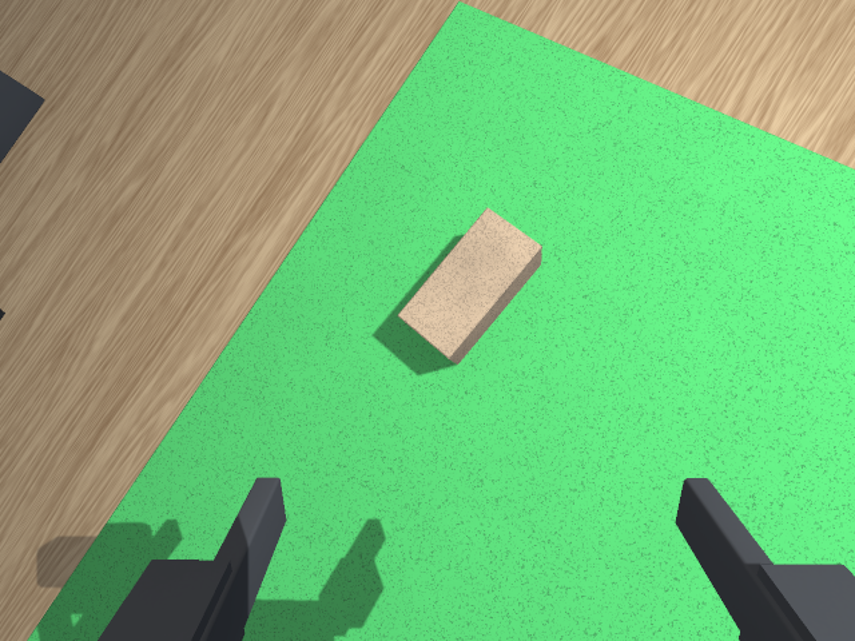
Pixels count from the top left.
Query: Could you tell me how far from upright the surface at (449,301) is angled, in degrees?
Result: Roughly 90°
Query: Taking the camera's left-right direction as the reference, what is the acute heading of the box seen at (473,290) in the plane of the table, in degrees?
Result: Roughly 49°
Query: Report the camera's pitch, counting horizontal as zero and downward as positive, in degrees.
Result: Roughly 74°
